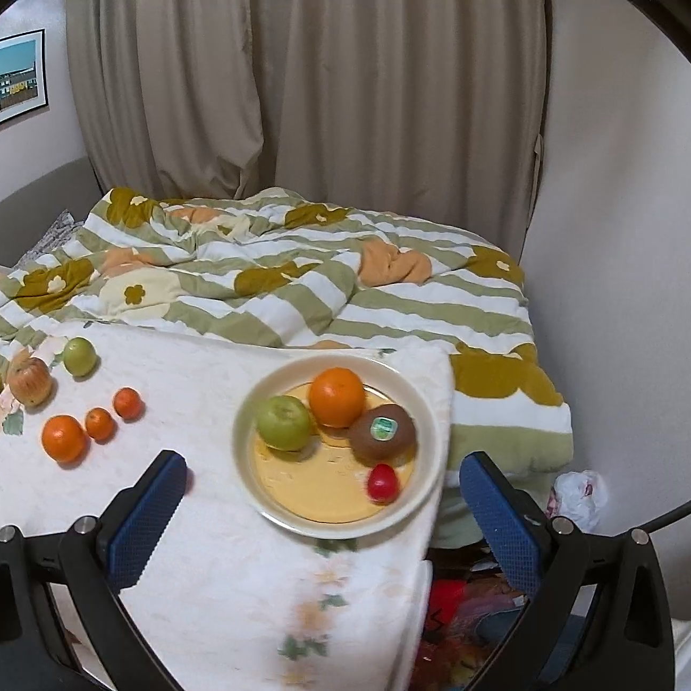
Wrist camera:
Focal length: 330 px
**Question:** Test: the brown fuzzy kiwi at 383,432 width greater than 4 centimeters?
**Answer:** yep

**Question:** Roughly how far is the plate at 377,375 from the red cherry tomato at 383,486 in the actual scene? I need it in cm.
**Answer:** 13.0 centimeters

